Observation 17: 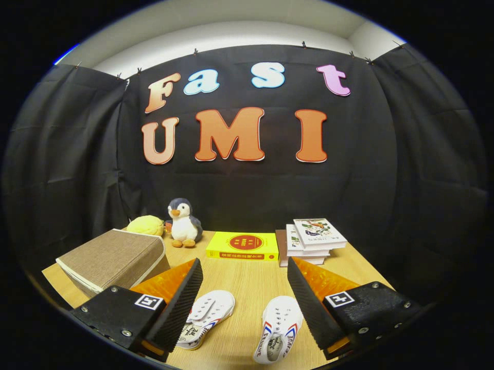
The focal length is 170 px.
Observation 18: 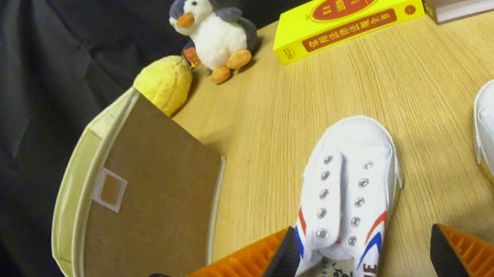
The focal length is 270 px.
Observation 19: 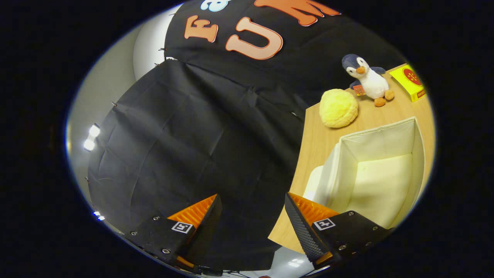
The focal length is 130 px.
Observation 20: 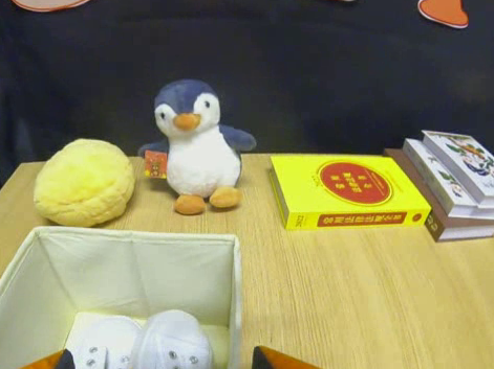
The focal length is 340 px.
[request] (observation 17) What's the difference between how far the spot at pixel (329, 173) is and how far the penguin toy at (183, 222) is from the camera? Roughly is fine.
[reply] About 15 cm
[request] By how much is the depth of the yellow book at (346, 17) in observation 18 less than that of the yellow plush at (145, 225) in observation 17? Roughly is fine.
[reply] 23 cm
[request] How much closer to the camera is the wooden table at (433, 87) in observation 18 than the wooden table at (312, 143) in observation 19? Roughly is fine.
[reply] 34 cm
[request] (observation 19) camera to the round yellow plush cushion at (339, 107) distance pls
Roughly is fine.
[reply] About 34 cm
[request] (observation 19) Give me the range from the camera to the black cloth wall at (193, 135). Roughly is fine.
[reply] About 71 cm
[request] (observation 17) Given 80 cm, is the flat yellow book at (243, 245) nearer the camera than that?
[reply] Yes
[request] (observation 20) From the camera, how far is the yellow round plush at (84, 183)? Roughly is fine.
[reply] About 46 cm
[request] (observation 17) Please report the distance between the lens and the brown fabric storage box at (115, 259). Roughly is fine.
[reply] About 25 cm
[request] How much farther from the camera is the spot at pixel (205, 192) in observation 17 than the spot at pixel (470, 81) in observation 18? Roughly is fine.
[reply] 70 cm
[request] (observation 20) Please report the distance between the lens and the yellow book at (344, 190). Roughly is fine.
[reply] About 58 cm
